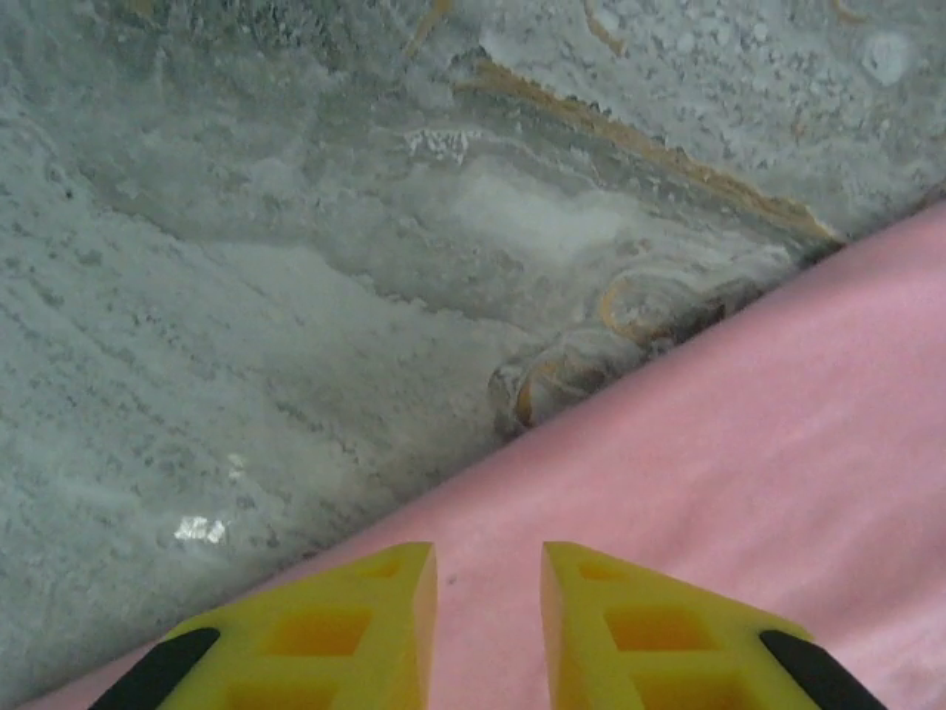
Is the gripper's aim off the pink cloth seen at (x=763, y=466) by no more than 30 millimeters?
nope
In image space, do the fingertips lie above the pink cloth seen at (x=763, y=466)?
nope
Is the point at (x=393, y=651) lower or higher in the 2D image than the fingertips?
lower
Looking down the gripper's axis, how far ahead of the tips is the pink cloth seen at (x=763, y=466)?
~40 millimeters
